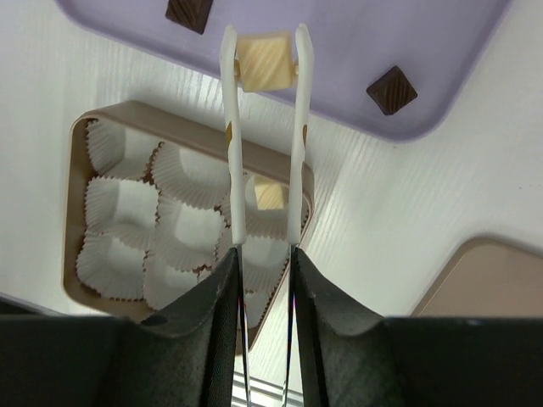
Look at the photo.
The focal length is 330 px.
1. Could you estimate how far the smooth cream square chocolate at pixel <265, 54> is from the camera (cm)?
About 14cm
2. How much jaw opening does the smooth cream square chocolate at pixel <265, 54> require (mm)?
About 23mm
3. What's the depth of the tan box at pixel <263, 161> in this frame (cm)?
About 25cm
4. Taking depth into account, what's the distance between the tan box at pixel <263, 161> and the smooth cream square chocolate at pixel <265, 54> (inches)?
About 5in
